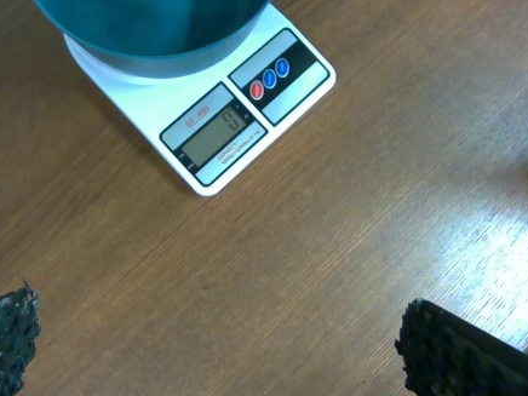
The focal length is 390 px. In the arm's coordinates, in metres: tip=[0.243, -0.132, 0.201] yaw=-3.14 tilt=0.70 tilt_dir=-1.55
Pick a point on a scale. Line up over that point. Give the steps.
Scale: pixel (210, 115)
Going straight down, the gripper lands at: (226, 289)
Offset right in the picture: about -0.014 m
Offset up in the picture: about 0.132 m
Picture right, in the arm's axes = (cos(yaw), sin(yaw)) = (cos(-3.14), sin(-3.14)) = (-1.000, -0.002)
Picture up, in the arm's axes = (-sin(yaw), cos(yaw)) = (0.002, -1.000)
Move = offset right * picture right + offset up * picture up = -0.014 * (-1.000, -0.002) + 0.132 * (0.002, -1.000) = (0.014, -0.132) m
New position = tip + move = (0.243, -0.132) + (0.014, -0.132) = (0.257, -0.264) m
Distance to move = sqrt(0.014^2 + (-0.132)^2) = 0.133 m
Lined up to begin with (within 0.02 m)? 0.133 >= 0.02, so no
